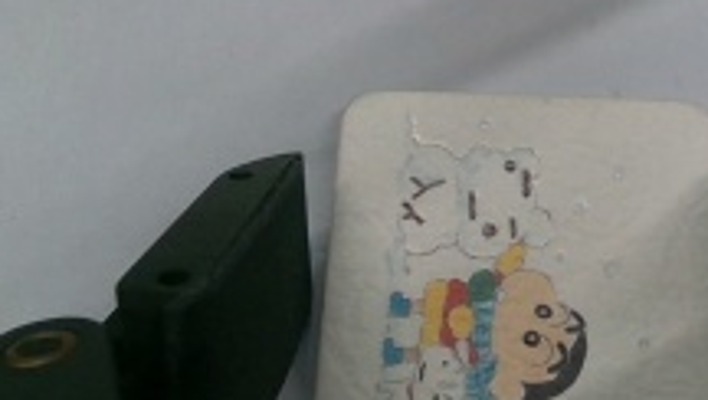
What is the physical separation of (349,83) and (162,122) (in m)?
0.031

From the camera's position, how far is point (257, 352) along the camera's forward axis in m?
0.082

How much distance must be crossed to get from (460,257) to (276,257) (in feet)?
0.077

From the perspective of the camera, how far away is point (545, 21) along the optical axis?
0.118 m

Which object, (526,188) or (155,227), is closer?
(526,188)

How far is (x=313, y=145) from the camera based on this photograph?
114mm

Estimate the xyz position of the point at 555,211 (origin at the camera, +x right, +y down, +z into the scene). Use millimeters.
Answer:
(27, 2, 92)

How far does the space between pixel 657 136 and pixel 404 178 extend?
36mm

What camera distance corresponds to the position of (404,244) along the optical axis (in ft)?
0.308

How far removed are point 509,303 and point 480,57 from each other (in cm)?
4.7

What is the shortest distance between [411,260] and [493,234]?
0.011m

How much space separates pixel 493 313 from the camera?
0.089 meters

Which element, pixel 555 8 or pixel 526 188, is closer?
pixel 526 188

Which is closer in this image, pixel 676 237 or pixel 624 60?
pixel 676 237

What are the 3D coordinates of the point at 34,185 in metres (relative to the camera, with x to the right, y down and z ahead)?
(-0.049, -0.002, 0.123)

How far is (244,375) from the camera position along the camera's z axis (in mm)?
79

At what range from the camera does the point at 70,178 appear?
0.400 feet

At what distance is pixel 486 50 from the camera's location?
0.388ft

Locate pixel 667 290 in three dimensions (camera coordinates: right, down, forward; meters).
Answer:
(0.041, 0.012, 0.087)

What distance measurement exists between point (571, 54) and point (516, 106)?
0.026 meters

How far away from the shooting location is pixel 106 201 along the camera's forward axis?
0.120 meters
